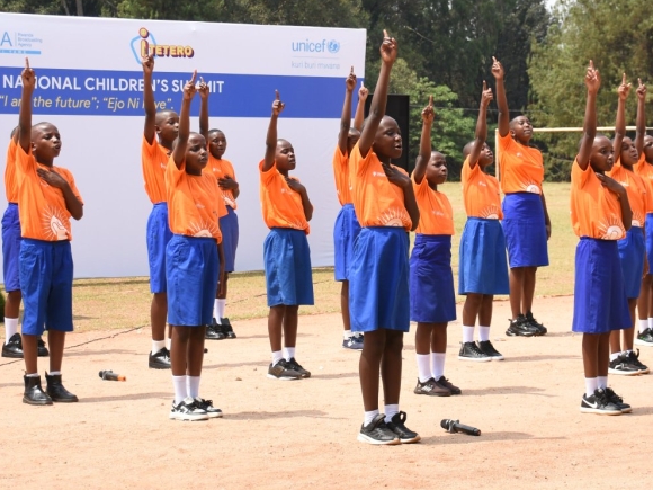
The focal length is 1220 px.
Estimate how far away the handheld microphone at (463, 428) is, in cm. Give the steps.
Edge pixels: (440, 425), (480, 429)
Actual size across the line of sight ≈ 24.4 cm
Size in the image = √((480 - 440)² + (429 - 425)²) = 40 px
Distance = focal length × actual size / size in the image = 1220 × 24.4 / 40 = 744.2 cm
